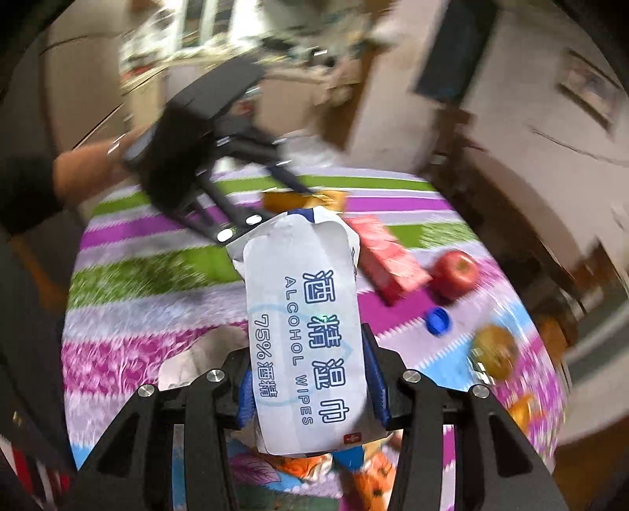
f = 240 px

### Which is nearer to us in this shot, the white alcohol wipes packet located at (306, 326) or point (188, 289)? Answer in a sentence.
In the depth comparison of the white alcohol wipes packet located at (306, 326) and point (188, 289), the closer one is the white alcohol wipes packet located at (306, 326).

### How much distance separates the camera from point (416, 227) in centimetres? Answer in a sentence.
The camera sees point (416, 227) at a depth of 46.6 cm.

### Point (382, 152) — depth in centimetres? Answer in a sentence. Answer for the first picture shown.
Seen from the camera, point (382, 152) lies at a depth of 161.2 cm.

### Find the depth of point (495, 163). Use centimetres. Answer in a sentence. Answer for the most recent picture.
The range from the camera to point (495, 163) is 115.2 cm.

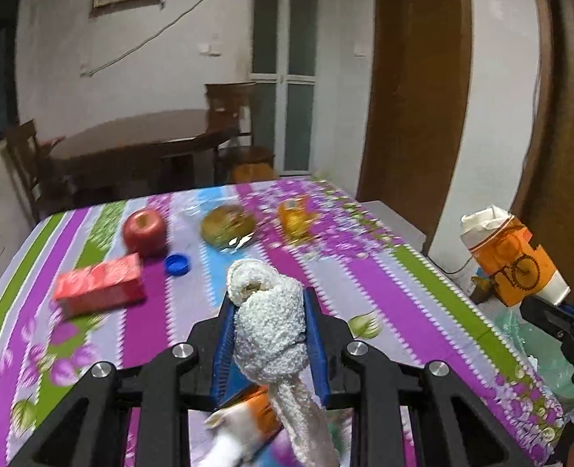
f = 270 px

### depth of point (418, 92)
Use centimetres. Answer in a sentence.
Point (418, 92) has a depth from the camera of 170.4 cm.

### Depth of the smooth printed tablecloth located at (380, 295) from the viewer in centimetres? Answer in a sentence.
Relative to the camera, the smooth printed tablecloth located at (380, 295) sits at a depth of 35.4 cm.

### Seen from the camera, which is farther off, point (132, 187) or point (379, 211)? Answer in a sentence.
As for point (132, 187) and point (379, 211), the farther away is point (379, 211).

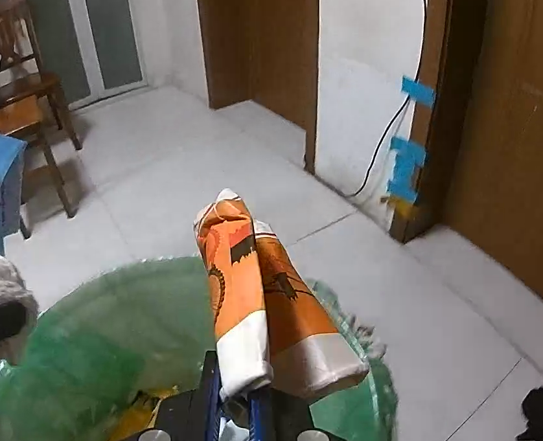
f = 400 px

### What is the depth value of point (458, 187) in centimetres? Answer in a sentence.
The distance from the camera to point (458, 187) is 131.5 cm.

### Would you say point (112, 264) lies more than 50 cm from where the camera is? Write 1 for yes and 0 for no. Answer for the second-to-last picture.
0

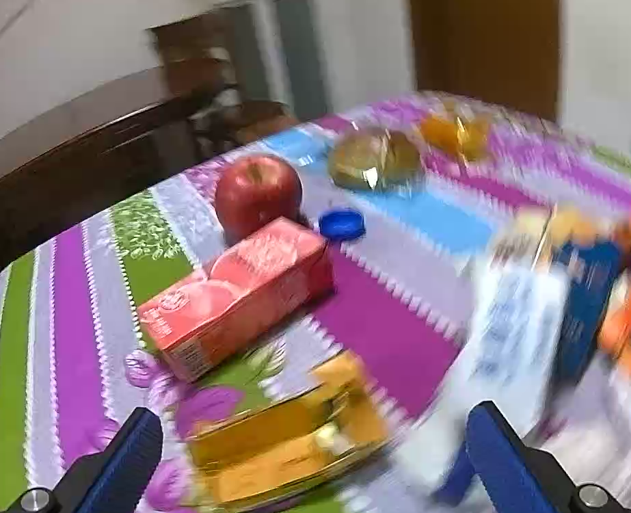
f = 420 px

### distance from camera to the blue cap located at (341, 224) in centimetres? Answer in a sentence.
Looking through the camera, the blue cap located at (341, 224) is about 36.5 cm away.

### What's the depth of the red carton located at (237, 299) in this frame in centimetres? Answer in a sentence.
The red carton located at (237, 299) appears at a camera distance of 26.1 cm.

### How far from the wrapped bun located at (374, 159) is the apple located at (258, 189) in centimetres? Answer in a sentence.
The distance of the apple located at (258, 189) from the wrapped bun located at (374, 159) is about 13.2 cm.

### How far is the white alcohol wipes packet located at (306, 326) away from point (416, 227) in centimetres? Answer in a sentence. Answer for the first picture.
Measured in 3D, the distance from the white alcohol wipes packet located at (306, 326) to point (416, 227) is 44.3 cm.

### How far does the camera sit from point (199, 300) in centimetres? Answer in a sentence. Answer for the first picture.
From the look of it, point (199, 300) is 27.5 cm from the camera.

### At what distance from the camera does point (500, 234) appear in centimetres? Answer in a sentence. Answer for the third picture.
The range from the camera to point (500, 234) is 122.2 cm.

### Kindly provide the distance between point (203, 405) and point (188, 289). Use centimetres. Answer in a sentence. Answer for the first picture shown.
From point (203, 405) to point (188, 289) it is 25.3 cm.

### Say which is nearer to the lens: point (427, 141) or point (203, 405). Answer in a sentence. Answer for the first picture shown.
Out of point (427, 141) and point (203, 405), closest to the camera is point (203, 405).

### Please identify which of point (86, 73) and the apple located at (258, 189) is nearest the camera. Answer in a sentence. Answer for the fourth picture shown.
Of point (86, 73) and the apple located at (258, 189), nearest the camera position is the apple located at (258, 189).

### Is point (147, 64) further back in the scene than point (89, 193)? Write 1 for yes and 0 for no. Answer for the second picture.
1

